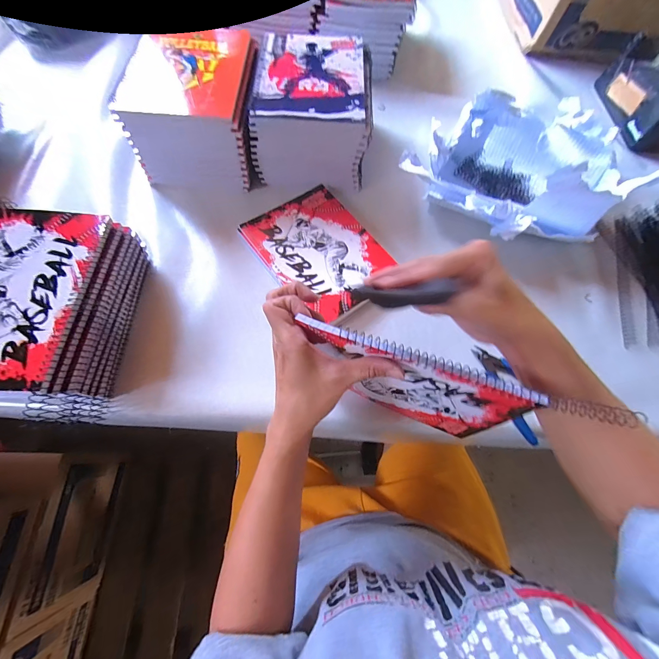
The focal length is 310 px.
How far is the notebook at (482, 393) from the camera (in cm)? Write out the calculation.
Endpoints: (294, 318), (642, 420)
Actual size ≈ 34.7 cm
Size in the image = sqrt((642 - 294)^2 + (420 - 318)^2) = 363 px
Distance from the camera = focal length * actual size / size in the image = 310 * 34.7 / 363 = 29.6 cm
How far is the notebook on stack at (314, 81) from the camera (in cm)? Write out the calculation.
Endpoints: (254, 78), (365, 78)
Actual size ≈ 15.5 cm
Size in the image = 365 - 254 = 111 px
Distance from the camera = focal length * actual size / size in the image = 310 * 15.5 / 111 = 43.3 cm
